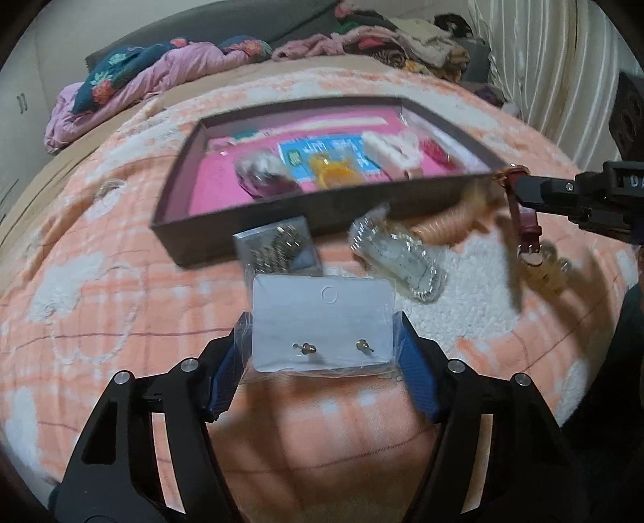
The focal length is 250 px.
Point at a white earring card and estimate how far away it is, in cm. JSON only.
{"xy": [343, 318], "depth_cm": 9.8}
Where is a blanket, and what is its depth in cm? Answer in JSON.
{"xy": [318, 445], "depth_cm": 9.5}
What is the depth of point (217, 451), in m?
0.089
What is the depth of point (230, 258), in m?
0.161
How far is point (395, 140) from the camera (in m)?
0.210
